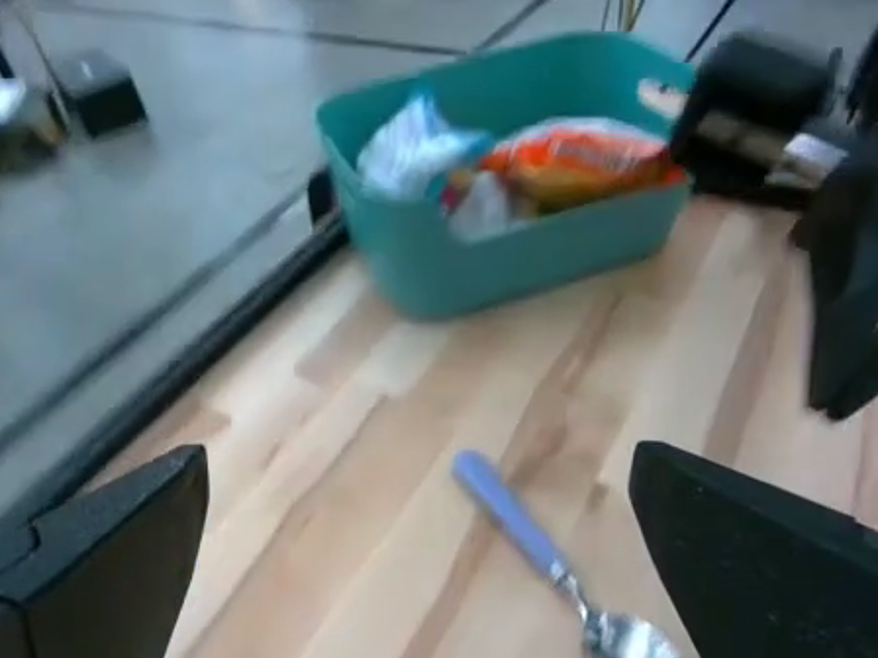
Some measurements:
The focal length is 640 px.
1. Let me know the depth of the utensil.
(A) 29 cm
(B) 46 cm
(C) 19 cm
(A)
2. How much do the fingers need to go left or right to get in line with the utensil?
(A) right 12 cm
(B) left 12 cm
(A)
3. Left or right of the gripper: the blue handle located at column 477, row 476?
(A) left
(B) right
(B)
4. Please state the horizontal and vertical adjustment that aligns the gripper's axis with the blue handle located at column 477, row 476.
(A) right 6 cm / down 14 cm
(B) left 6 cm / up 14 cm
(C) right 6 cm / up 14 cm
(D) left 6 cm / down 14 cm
(A)
